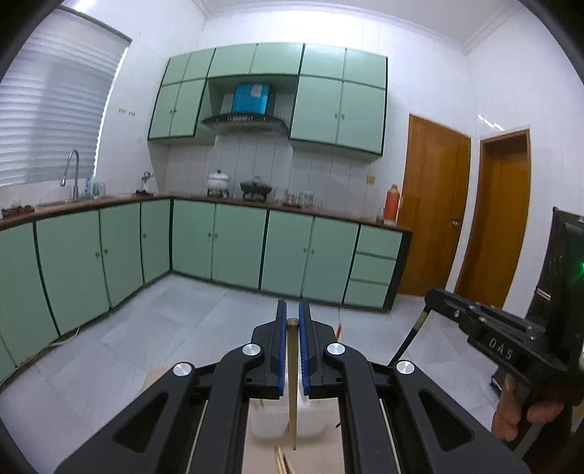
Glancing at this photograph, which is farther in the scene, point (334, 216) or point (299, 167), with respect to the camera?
point (299, 167)

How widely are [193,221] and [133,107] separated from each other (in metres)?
1.384

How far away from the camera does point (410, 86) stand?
1746 millimetres

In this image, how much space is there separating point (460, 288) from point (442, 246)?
570 mm

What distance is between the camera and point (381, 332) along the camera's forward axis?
1.554 meters

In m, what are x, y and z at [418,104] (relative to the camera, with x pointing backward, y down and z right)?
(-1.790, -1.584, 1.386)

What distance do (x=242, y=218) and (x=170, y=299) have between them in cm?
89.2

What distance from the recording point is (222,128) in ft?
6.254

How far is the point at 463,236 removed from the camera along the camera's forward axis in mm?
2033

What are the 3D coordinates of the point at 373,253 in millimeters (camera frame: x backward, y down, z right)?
(-1721, 48, 660)

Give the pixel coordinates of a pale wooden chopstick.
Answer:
(292, 383)

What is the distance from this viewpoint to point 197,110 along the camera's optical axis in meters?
1.683

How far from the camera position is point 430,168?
6.396 feet

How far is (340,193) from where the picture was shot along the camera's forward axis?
2154 mm

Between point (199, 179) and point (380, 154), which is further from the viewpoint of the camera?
point (199, 179)

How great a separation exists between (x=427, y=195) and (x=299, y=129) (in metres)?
1.495

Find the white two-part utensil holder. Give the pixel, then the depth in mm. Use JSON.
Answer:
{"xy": [268, 419], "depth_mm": 274}

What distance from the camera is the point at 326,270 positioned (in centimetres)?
180.7

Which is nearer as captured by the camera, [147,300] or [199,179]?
[147,300]
